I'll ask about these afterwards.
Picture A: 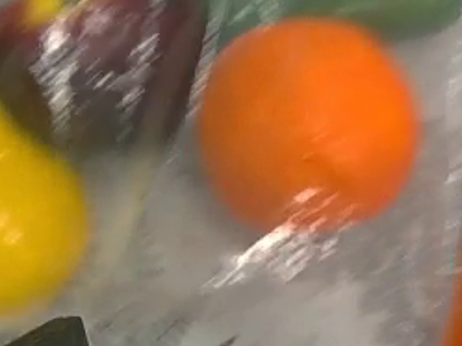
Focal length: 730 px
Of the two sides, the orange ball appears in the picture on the right.
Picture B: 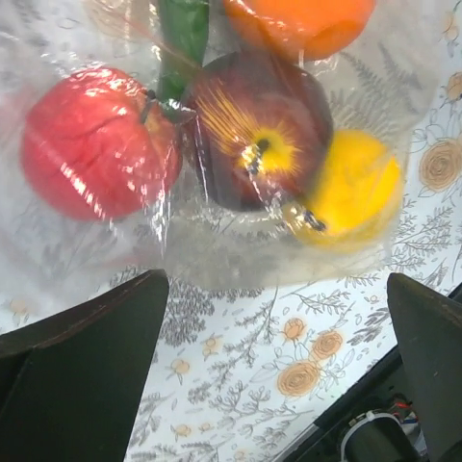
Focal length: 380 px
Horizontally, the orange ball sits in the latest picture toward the right.
